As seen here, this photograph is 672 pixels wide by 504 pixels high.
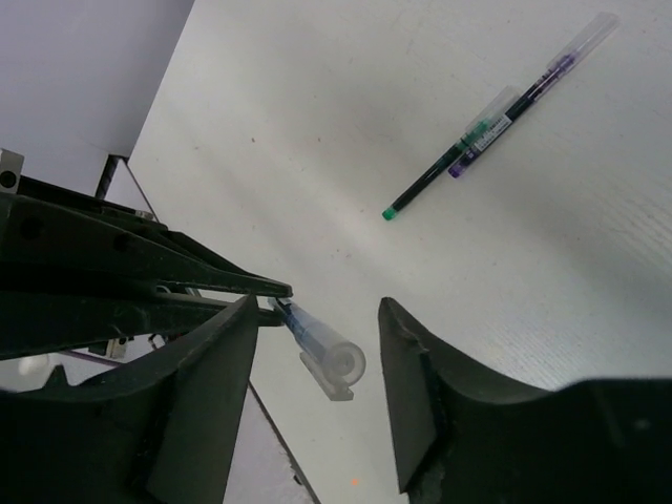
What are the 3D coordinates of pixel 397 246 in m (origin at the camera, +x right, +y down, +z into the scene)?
(0.054, -0.011, 0.364)

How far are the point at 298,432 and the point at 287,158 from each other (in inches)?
11.63

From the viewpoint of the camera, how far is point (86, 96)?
62.7 centimetres

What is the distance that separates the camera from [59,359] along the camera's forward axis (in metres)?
0.673

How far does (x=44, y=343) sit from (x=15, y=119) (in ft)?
2.039

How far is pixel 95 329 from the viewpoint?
0.531 ft

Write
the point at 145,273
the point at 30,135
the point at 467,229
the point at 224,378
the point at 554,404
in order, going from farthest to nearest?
the point at 30,135
the point at 467,229
the point at 145,273
the point at 224,378
the point at 554,404

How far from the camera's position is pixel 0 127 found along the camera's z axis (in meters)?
0.592

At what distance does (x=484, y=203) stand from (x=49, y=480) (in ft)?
1.037

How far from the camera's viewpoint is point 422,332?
107 millimetres

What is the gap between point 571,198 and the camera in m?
0.280

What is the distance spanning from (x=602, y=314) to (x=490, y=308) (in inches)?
2.86

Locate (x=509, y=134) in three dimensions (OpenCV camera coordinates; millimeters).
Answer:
(130, -92, 306)

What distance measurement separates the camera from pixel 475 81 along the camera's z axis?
32.3cm

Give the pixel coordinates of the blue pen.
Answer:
[315,344]

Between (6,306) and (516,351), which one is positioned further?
(516,351)

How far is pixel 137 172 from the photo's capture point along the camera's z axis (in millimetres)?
672

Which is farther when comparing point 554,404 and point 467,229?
point 467,229
